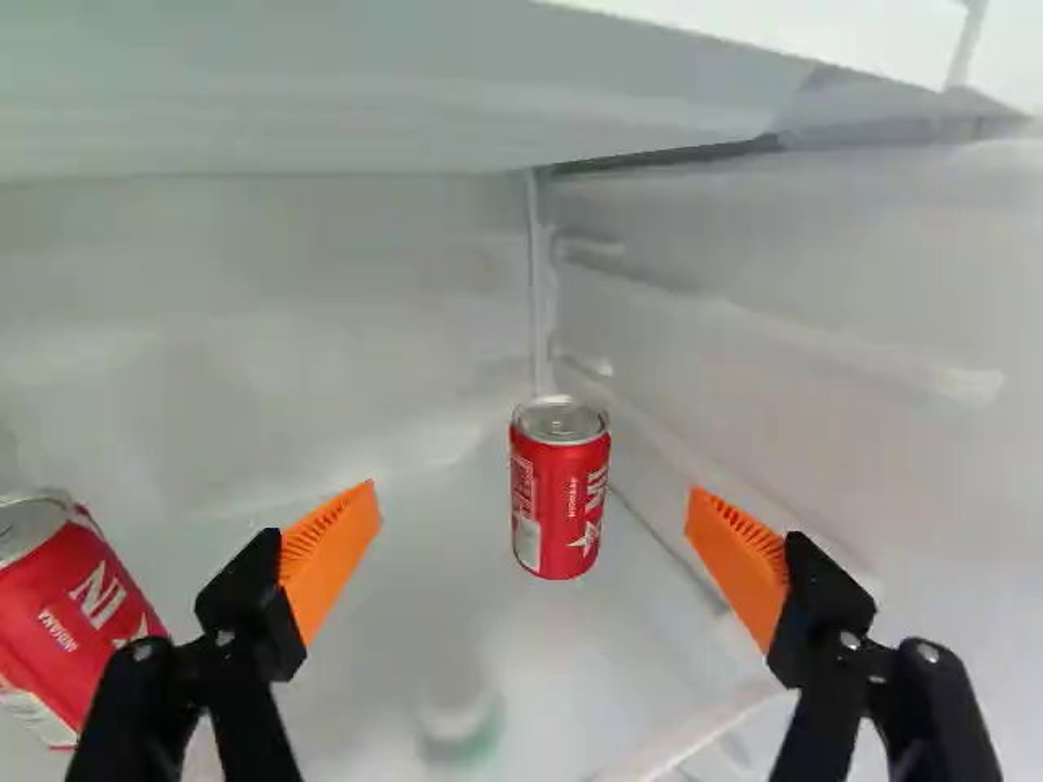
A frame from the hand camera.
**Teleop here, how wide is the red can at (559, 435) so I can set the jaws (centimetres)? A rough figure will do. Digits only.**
5

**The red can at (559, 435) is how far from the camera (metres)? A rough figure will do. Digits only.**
0.20

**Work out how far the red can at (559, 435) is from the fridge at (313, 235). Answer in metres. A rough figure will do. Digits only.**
0.22

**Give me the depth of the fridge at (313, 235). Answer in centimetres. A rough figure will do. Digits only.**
27

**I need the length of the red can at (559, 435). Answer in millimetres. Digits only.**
110

